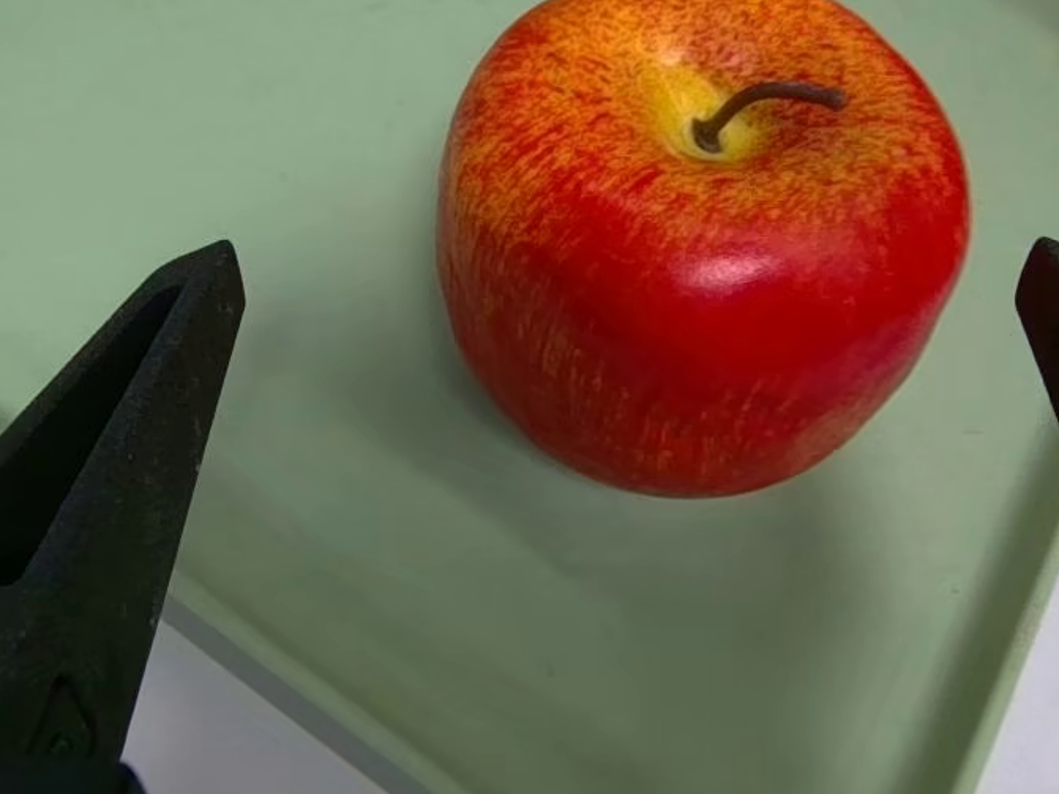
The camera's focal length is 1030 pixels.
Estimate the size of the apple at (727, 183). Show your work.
Real size ≈ 7.7 cm
Endpoints: (501, 410), (877, 34)
Apparent size = √((877 - 501)² + (410 - 34)²) = 532 px
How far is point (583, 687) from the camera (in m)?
0.16
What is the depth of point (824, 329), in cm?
12.6
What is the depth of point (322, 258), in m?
0.20
